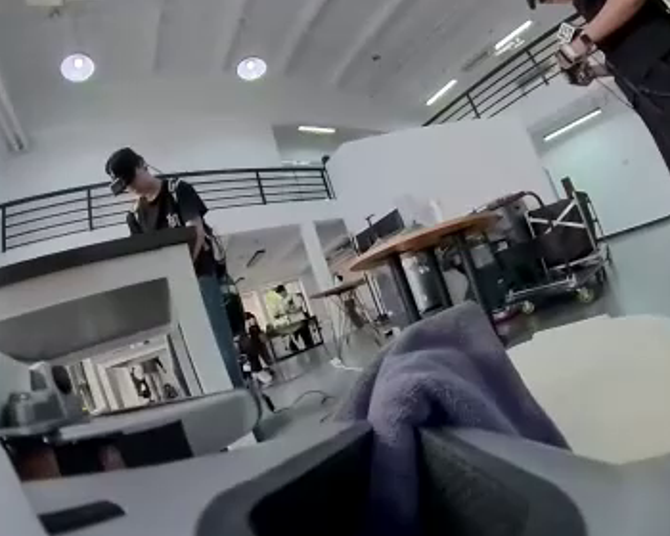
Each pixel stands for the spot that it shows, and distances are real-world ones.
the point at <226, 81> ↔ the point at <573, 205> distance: 679 centimetres
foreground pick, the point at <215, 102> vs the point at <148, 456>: the point at <148, 456>
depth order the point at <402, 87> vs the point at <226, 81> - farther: the point at <402, 87>
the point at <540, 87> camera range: 347 centimetres
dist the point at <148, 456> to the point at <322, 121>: 749 centimetres
